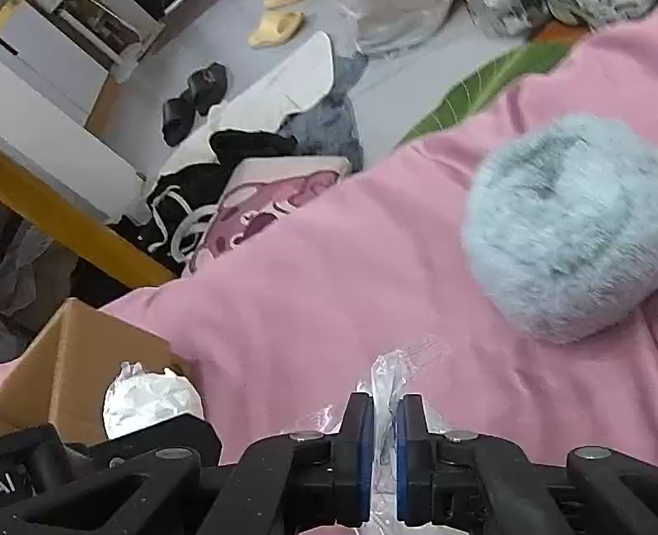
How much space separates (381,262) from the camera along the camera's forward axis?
0.303 metres

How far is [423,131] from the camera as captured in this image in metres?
1.028

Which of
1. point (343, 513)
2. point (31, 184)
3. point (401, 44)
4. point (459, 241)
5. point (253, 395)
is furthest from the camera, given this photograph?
point (401, 44)

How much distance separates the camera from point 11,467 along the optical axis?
9.9 cm

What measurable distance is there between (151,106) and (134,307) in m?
1.817

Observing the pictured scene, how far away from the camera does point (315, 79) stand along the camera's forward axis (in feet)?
4.458

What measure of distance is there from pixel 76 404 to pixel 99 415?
0.043ft

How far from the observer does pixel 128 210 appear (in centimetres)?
160.9

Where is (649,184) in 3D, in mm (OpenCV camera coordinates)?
(100, -26, 172)

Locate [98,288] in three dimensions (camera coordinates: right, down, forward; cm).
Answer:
(-47.8, 4.3, 121.0)

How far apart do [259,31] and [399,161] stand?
149.0 centimetres

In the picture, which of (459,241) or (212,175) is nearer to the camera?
(459,241)

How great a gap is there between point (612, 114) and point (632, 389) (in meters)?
0.129

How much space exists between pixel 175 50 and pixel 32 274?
49.08 inches

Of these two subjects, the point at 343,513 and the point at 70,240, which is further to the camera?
the point at 70,240

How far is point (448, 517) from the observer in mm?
93

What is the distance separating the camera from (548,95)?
0.284 m

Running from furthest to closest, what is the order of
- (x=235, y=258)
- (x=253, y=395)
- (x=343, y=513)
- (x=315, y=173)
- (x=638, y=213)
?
(x=315, y=173), (x=235, y=258), (x=253, y=395), (x=638, y=213), (x=343, y=513)

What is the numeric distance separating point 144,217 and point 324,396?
1.155 meters

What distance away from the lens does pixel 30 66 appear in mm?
2175

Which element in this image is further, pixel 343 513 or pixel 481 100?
pixel 481 100

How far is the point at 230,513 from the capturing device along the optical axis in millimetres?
73

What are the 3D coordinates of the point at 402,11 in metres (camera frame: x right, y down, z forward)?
(0.134, -0.494, 1.108)
